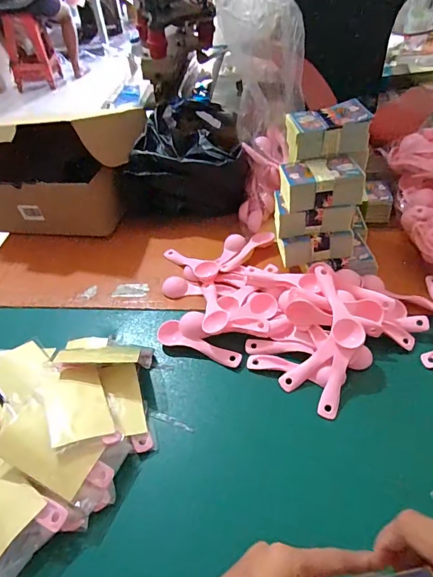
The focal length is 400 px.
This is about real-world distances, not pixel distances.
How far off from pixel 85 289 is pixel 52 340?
3.86 inches

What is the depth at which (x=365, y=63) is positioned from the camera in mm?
832

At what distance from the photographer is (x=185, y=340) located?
51.1 centimetres

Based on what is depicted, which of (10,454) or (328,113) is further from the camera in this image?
(328,113)

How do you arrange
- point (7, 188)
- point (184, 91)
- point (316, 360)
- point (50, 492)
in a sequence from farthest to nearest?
1. point (184, 91)
2. point (7, 188)
3. point (316, 360)
4. point (50, 492)

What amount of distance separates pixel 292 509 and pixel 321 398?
0.115 metres

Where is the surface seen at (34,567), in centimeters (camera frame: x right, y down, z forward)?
(-15.8, 24.3, 34.8)

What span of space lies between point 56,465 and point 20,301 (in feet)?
0.936

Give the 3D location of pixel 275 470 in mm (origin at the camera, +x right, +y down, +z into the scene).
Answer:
(62, 191, 419)

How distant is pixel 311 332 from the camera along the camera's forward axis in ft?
1.593

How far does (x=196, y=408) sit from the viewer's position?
460 mm

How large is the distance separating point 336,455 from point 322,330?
14.1cm

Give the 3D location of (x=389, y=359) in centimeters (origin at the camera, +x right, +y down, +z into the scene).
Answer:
(20.7, 8.5, 48.0)

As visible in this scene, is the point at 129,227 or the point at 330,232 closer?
the point at 330,232

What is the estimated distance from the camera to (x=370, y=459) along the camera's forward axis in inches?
16.04

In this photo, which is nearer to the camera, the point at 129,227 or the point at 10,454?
the point at 10,454

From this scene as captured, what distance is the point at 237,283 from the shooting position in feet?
1.868

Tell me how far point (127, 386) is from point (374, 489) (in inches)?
11.05

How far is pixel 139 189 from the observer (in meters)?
0.667

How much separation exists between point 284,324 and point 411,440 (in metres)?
0.184

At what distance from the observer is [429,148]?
1.934ft

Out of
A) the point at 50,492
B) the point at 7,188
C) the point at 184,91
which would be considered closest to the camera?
the point at 50,492

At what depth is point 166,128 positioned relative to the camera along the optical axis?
669 millimetres
